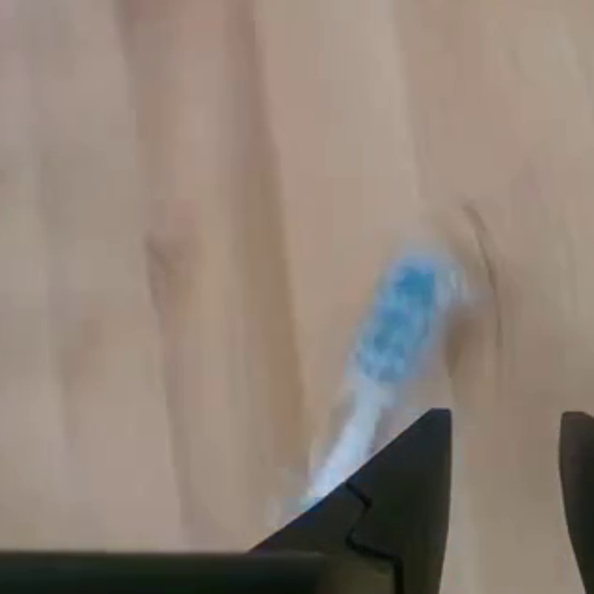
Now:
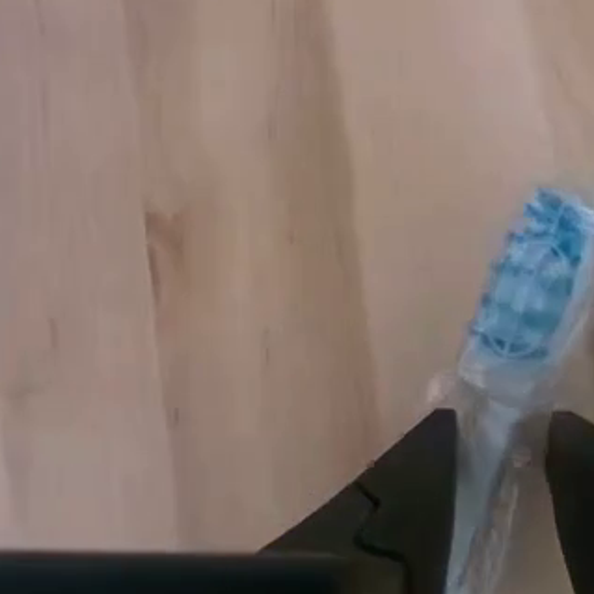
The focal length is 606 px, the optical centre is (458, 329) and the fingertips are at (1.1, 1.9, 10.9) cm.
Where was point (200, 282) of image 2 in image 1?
[184, 295]
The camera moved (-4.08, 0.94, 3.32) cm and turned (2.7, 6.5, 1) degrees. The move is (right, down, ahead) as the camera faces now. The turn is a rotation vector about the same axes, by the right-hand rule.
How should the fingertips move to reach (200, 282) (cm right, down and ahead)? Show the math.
In image 1: (184, 295)
Lens distortion: small
Without the rotation = (184, 295) rotated by (-2.7, -6.5, -1) degrees = (96, 328)
Parallax in x = 96 - 200 = -104 px
Pixels from centre = 96 - 458 = -362 px
Depth = (focal length * move right - pixels from centre * move ahead) / parallax = (606 * (-4.08) - (-362) * 3.32) / (-104) = (-2472.48 - (-1201.84)) / (-104) = -1270.64 / (-104) = 12.2 cm
Right of the camera = (x - centre x) * depth / focal length = (200 - 458) * 12.2 / 606 = -5.2 cm
Down from the camera = (y - centre y) * depth / focal length = (282 - 329) * 12.2 / 606 = -0.9 cm
From the fingertips = (right, down, depth) - fingertips = (-5.2, -0.9, 12.2) - (1.1, 1.9, 10.9) = (-6.3, -2.8, 1.3) cm
Between the fingers? no
